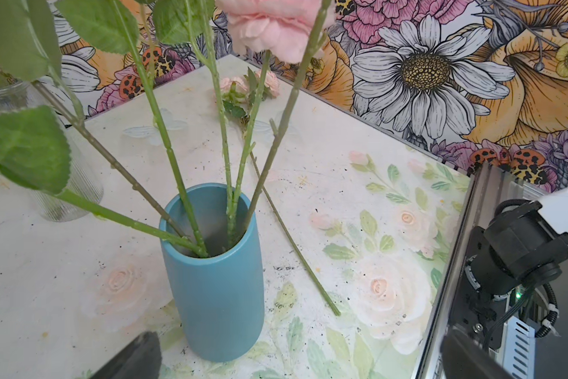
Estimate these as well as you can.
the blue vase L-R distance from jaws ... left: 0.066 m
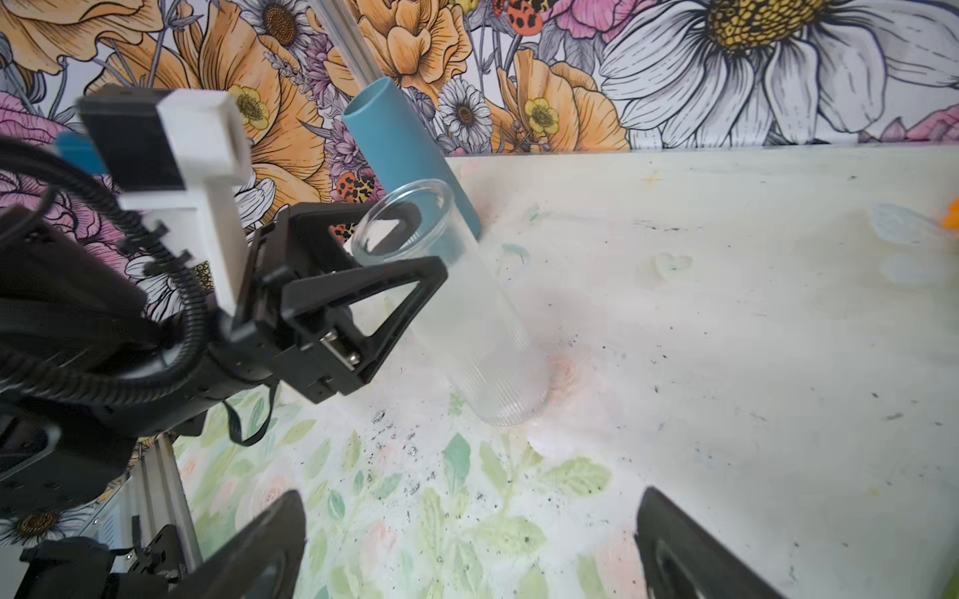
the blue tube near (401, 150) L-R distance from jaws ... left: 0.085 m
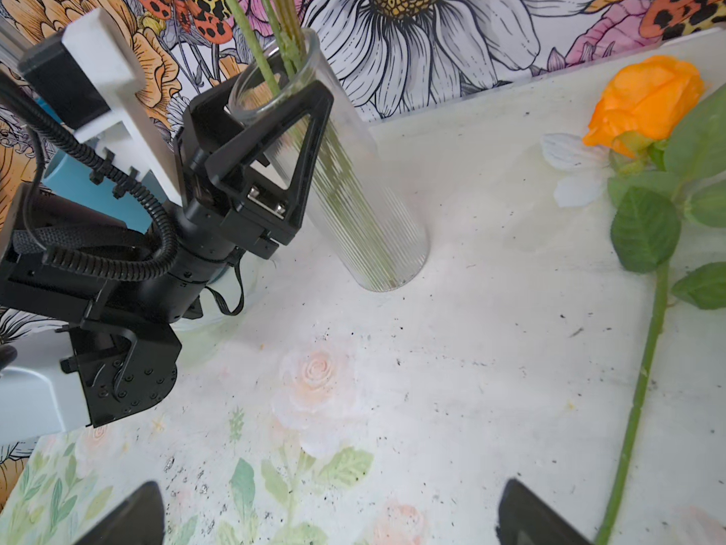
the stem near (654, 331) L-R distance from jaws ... right: 0.211 m
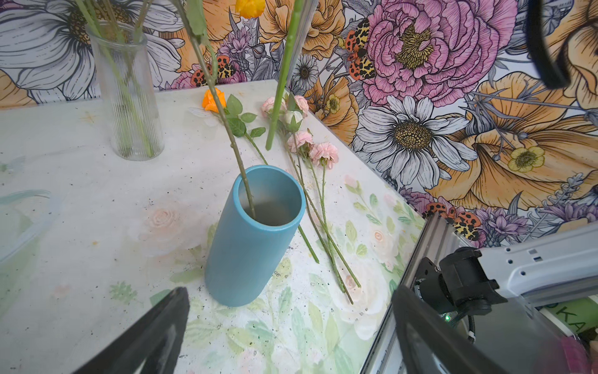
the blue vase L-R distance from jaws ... left: 0.038 m
